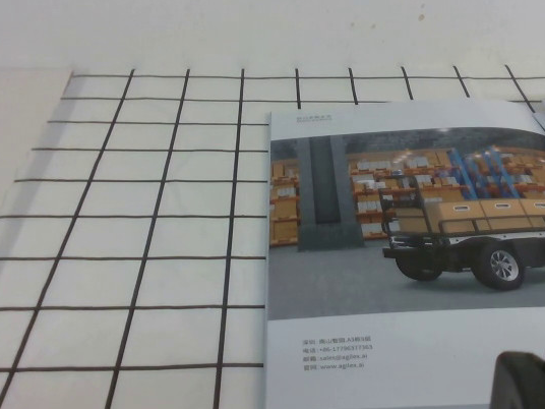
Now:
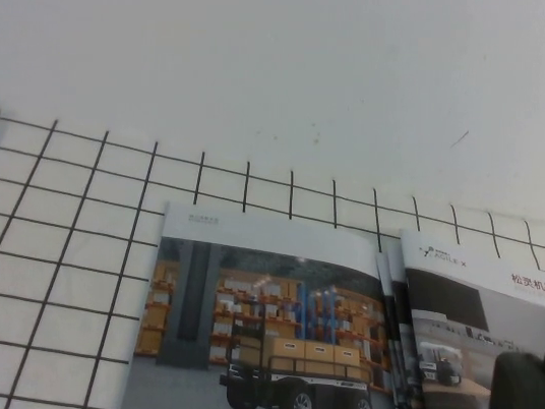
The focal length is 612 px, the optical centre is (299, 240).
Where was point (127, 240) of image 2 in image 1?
[233, 151]
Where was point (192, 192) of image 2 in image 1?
[294, 102]
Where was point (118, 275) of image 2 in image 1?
[231, 181]
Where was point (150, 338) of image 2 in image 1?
[285, 228]
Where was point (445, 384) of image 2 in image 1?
out of view
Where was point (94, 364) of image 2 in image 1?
[225, 264]
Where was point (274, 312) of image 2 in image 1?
[428, 181]
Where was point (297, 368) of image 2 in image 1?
[480, 228]
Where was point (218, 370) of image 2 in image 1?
[378, 245]
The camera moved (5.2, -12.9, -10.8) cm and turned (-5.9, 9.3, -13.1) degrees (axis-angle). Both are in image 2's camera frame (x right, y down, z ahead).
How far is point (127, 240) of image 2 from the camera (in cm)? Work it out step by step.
Match in image 1: (233, 151)
Lens distortion: small
With the camera's turn undone = (233, 151) rotated by (5.9, -9.3, 13.1) degrees = (159, 57)
Parallax in y = 57 - 240 = -183 px
Pixels from centre = 57 - 240 = -183 px
Depth = (focal length · move down - pixels from centre · move ahead) / parallax = (612 · (-12.9) - (-183) · (-10.8)) / (-183) = (-7894.8 - 1976.4) / (-183) = -9871.2 / (-183) = 53.9 cm
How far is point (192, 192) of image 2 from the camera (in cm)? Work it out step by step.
Match in image 1: (294, 102)
Lens distortion: small
With the camera's turn undone = (294, 102) rotated by (5.9, -9.3, 13.1) degrees = (233, 24)
Parallax in y = 24 - 192 = -168 px
Pixels from centre = 24 - 240 = -216 px
Depth = (focal length · move down - pixels from centre · move ahead) / parallax = (612 · (-12.9) - (-216) · (-10.8)) / (-168) = (-7894.8 - 2332.8) / (-168) = -10227.6 / (-168) = 60.9 cm
